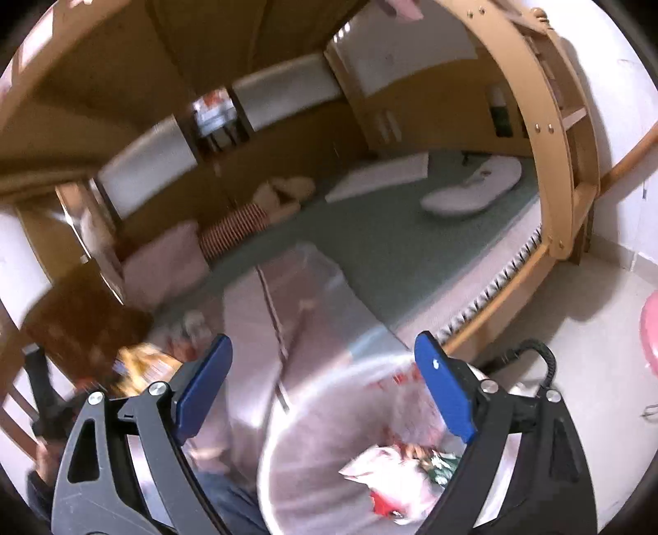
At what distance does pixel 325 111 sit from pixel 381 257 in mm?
1407

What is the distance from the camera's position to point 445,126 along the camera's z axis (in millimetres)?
993

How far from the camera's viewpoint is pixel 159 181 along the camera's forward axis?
4.488 feet

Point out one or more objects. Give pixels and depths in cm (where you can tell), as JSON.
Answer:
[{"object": "wooden bed frame post", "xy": [567, 164]}, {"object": "pink wrapper", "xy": [391, 473], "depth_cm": 21.3}]

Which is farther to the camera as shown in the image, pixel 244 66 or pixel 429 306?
pixel 244 66

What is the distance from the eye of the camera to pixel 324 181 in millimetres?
1578

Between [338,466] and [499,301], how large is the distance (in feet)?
1.24

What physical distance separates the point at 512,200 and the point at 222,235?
4.147 ft

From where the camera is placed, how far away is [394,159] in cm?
134.8

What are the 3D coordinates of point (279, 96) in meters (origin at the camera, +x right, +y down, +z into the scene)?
(-0.319, -1.160, 1.424)

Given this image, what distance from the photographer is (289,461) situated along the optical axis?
0.780 ft

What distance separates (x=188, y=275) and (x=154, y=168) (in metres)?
0.92

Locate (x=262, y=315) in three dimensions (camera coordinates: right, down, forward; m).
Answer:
(-0.159, 0.121, 0.621)

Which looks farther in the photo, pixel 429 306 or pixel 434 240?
pixel 434 240

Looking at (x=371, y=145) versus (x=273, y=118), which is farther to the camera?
(x=371, y=145)

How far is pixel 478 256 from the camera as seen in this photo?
0.46 metres

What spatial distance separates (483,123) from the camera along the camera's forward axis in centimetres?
78.6

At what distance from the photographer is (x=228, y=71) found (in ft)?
3.54
